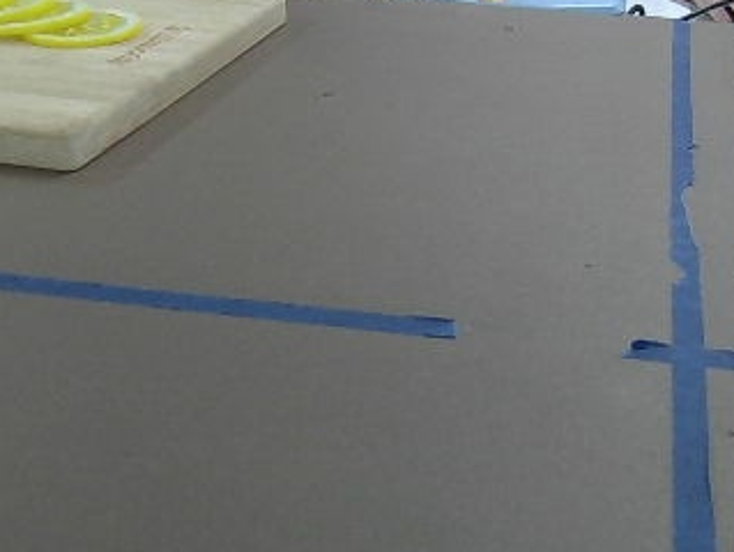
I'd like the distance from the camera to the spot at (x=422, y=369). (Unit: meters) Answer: 0.310 m
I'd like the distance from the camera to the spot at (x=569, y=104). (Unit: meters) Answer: 0.512 m
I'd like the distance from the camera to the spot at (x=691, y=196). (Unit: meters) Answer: 0.415 m
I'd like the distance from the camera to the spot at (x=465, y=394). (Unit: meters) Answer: 0.298 m
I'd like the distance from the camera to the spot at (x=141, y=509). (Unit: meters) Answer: 0.261 m
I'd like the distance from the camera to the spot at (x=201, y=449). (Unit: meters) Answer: 0.280 m
